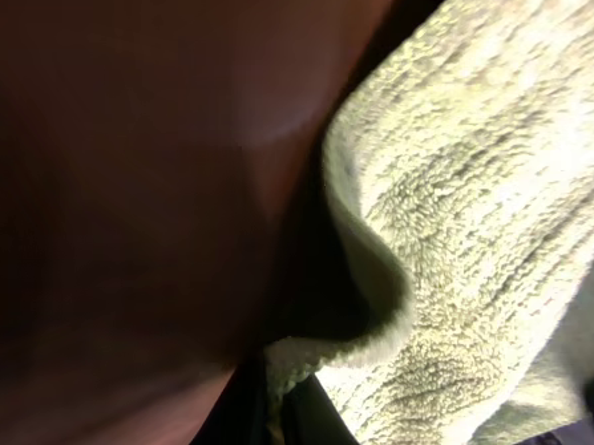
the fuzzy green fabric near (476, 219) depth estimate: 122 mm.
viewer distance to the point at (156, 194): 63 mm.
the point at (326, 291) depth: 109 mm.
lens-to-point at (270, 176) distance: 80 mm.
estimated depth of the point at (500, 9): 98 mm.
